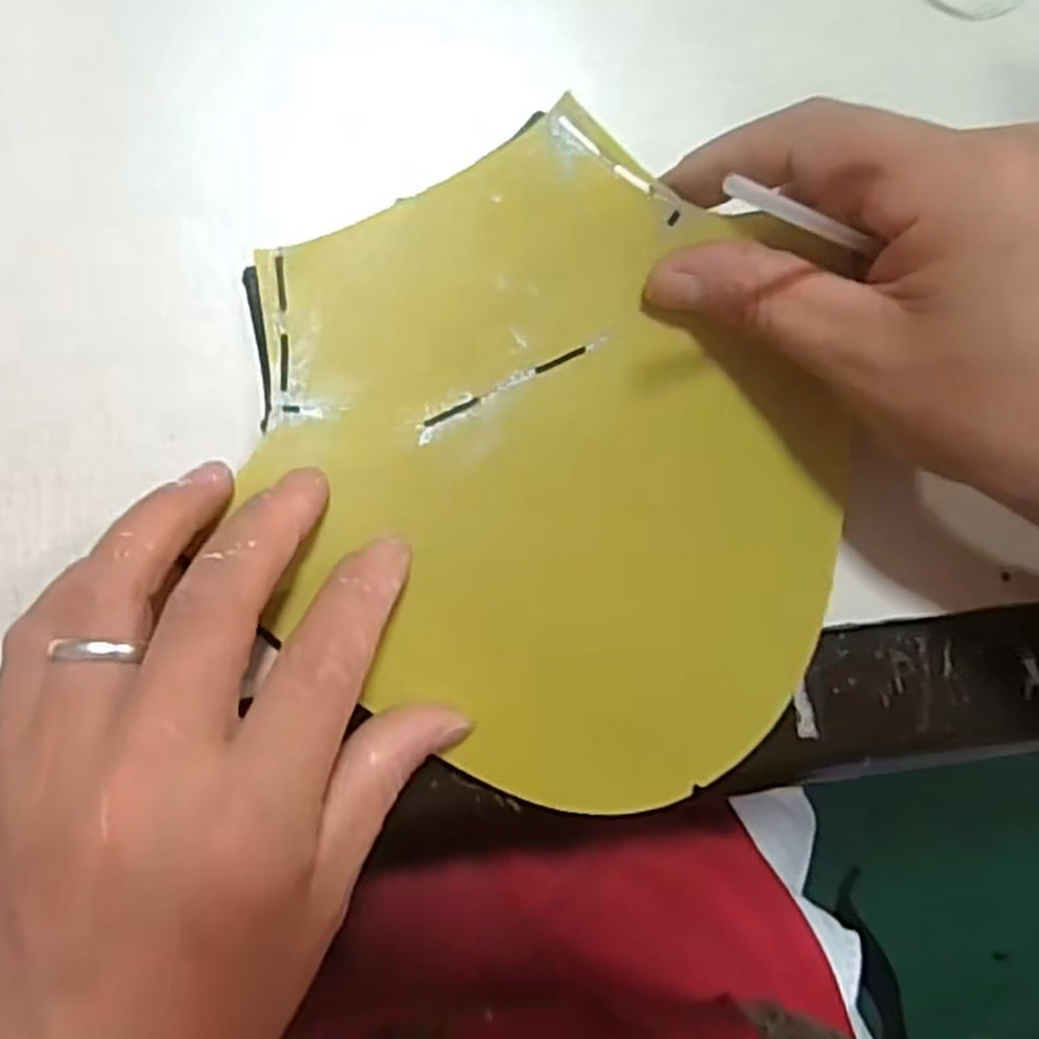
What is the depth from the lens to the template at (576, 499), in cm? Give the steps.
Edge pixels: (562, 97), (562, 811)
True span across the view ≈ 19.3 cm
Span in the image = 811 - 97 = 714 px
Focal length ≈ 920 px
Depth = focal length × true span / span in the image = 920 × 19.3 / 714 = 24.9 cm
